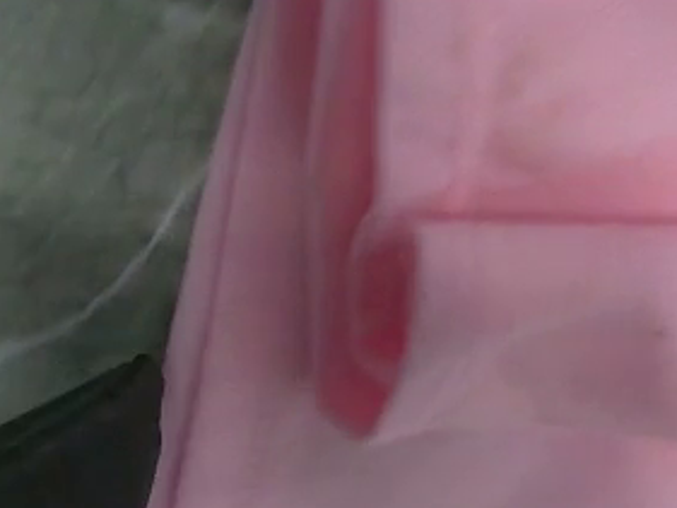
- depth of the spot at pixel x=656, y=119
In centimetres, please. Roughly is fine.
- 16 centimetres.
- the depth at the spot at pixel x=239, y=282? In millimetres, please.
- 158 millimetres.
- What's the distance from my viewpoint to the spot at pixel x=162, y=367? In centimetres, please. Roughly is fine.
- 16 centimetres.
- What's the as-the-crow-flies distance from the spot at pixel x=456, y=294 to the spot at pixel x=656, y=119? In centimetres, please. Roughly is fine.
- 5 centimetres.
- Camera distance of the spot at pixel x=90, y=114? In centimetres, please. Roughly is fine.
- 15 centimetres.
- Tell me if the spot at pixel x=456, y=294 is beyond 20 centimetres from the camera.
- Nope.
